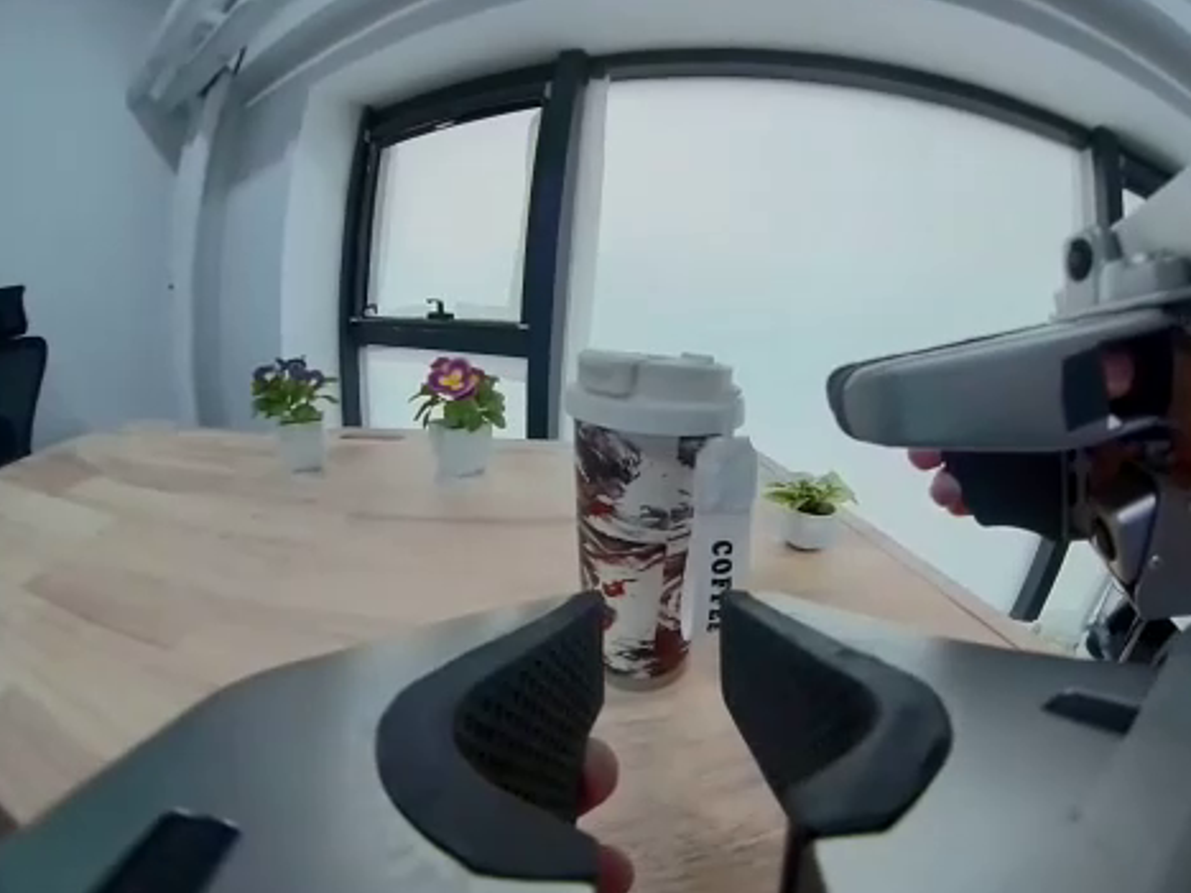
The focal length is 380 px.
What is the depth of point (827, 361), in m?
0.994
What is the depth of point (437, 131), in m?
1.090
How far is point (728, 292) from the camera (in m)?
1.023
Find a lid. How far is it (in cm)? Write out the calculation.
Pixel: (623, 391)
Opposite edges: (652, 431), (656, 355)
Apparent size = √((656 − 652)² + (431 − 355)²) = 76 px
Actual size ≈ 3.0 cm
Distance = focal length × actual size / apparent size = 380 × 3.0 / 76 = 15.0 cm
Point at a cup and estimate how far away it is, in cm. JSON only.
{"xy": [661, 468], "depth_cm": 15.4}
